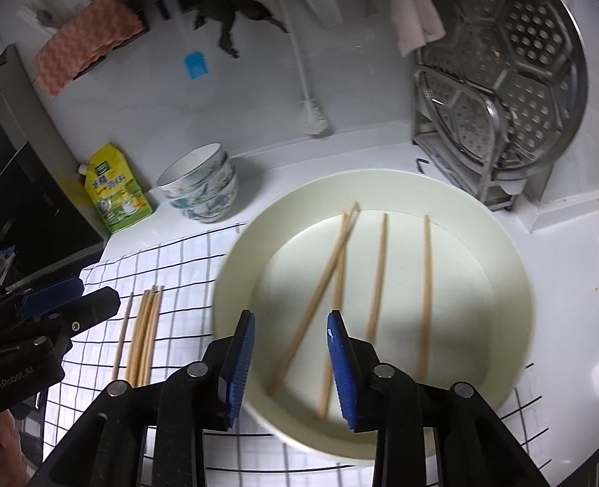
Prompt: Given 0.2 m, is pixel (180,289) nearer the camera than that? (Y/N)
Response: N.

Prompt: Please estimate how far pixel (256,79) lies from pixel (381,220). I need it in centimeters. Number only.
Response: 29.8

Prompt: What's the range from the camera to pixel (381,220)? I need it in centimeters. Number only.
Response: 31.7

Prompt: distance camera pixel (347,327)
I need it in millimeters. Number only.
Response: 242

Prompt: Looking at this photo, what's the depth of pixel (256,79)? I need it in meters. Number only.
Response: 0.374

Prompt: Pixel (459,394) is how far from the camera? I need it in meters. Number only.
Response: 0.060

